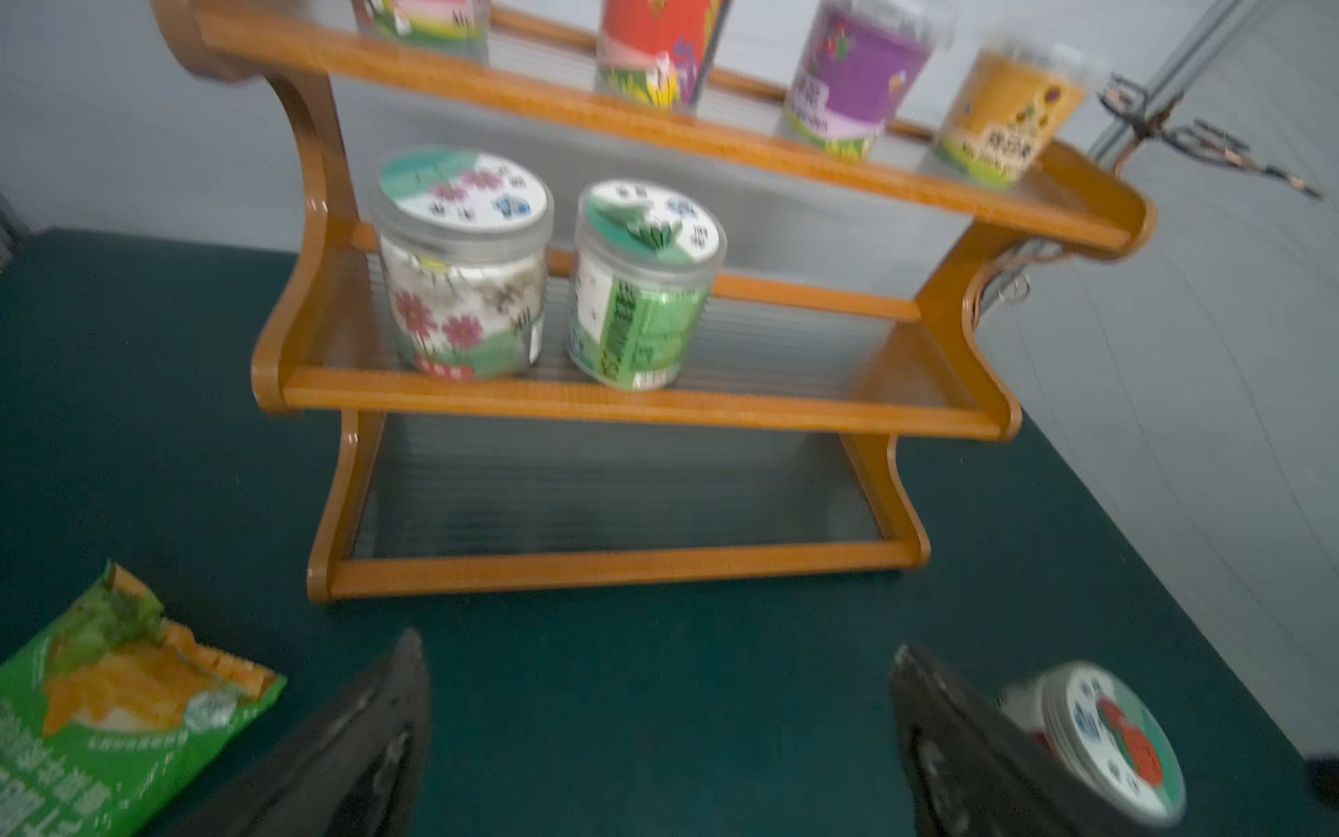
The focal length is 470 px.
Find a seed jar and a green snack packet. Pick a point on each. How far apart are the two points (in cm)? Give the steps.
Seed jar: at (648, 239), depth ~ 23.9 cm
Green snack packet: at (123, 704), depth ~ 23.0 cm
Gap in the image plane ~ 33.7 cm
Depth gap = 23.9 - 23.0 = 0.9 cm
Straight-line distance = sqrt(gap in the image plane**2 + depth gap**2) = sqrt(33.7**2 + 0.9**2) = 33.7 cm
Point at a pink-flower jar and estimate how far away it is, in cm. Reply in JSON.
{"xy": [462, 210], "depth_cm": 21.0}
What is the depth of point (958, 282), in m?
0.401
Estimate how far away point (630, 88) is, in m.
0.212
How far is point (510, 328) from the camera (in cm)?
24.7
